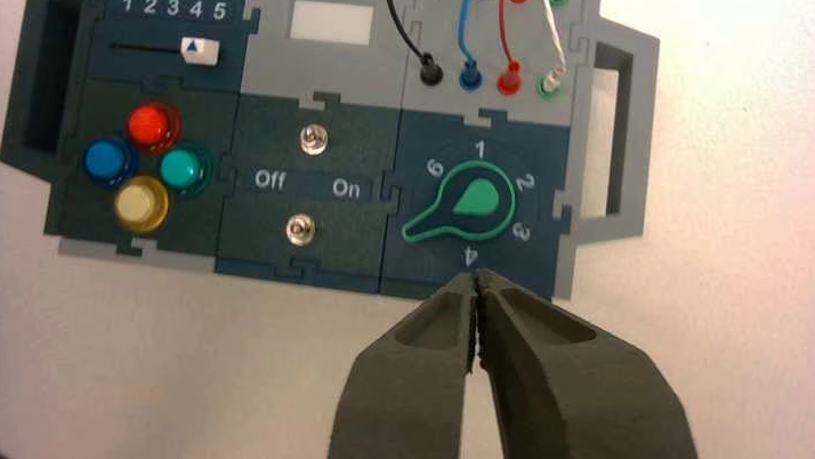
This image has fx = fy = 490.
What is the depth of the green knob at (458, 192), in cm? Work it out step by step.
Physical size ≈ 3.8 cm
Edges: (458, 165), (459, 237)
Size in pixels = √((459 - 458)² + (237 - 165)²) = 72 px
Distance = focal length · physical size / size in pixels = 490 · 3.8 / 72 = 25.9 cm
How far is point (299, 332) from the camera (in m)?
0.363
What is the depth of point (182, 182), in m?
0.279
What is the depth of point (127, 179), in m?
0.289
